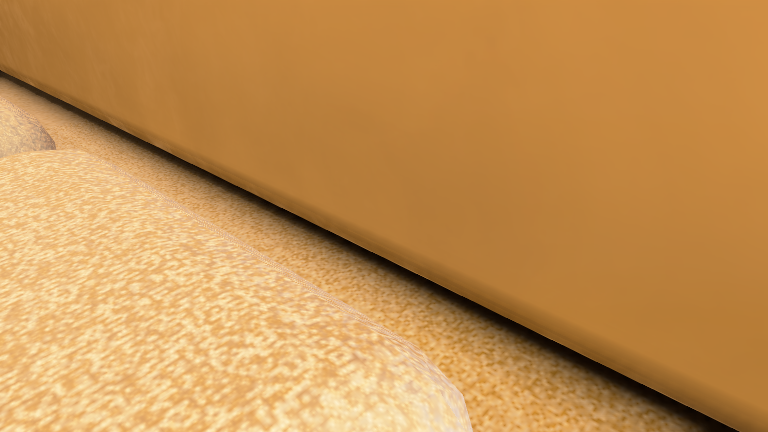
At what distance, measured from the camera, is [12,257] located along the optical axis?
27.3cm

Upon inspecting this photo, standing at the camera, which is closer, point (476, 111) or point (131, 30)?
point (476, 111)

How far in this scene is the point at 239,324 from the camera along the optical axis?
0.218m

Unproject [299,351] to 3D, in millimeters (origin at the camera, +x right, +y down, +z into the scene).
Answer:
(-34, 55, 203)

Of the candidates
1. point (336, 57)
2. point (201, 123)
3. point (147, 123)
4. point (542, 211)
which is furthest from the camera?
point (147, 123)

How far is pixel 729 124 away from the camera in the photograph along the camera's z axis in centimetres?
22.5

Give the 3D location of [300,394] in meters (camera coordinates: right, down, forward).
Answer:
(-0.031, 0.066, 0.185)

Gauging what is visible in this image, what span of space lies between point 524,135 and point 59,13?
2.553 feet

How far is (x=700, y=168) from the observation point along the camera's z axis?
0.786 ft

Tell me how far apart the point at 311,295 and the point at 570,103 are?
0.172m

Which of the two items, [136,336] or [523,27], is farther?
[523,27]

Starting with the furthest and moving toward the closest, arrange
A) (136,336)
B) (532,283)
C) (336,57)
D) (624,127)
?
(336,57) → (532,283) → (624,127) → (136,336)

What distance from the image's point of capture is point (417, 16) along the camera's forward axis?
0.316 m

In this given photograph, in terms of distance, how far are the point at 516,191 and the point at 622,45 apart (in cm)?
10.6

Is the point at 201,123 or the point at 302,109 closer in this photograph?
the point at 302,109

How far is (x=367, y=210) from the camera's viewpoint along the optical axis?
0.430 m

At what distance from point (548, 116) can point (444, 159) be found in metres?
0.085

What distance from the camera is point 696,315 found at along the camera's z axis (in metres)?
0.269

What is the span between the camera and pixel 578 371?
367mm

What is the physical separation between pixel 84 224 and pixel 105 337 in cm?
11.6

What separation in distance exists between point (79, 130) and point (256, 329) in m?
0.852

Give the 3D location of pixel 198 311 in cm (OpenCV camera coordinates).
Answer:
(-8.5, 4.4, 22.7)

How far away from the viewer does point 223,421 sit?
175mm
